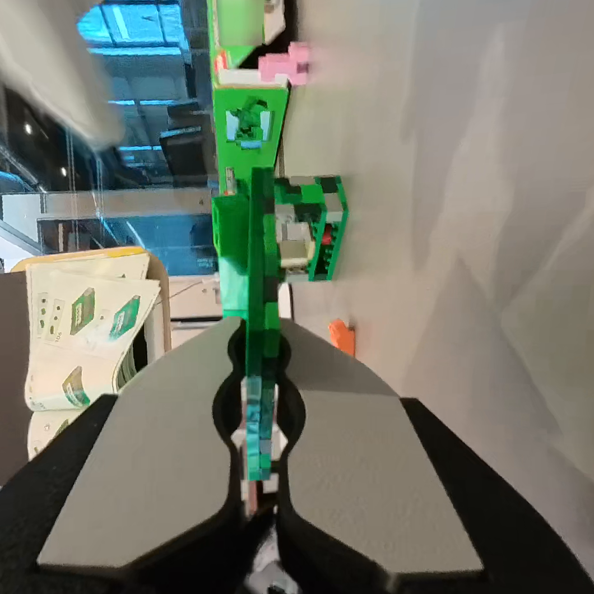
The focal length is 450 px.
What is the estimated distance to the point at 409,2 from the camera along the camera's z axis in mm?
193

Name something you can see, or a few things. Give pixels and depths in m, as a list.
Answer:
- instruction booklet [89, 323]: 0.525 m
- flat green lego plate [261, 277]: 0.102 m

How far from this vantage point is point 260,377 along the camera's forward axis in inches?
4.16

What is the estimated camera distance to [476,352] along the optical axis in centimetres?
14.1

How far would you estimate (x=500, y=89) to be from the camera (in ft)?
0.44

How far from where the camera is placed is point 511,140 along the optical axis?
12.8 centimetres

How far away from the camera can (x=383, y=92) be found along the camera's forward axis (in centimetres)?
22.3

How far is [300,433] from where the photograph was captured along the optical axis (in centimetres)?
8.6

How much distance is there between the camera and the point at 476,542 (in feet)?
0.21
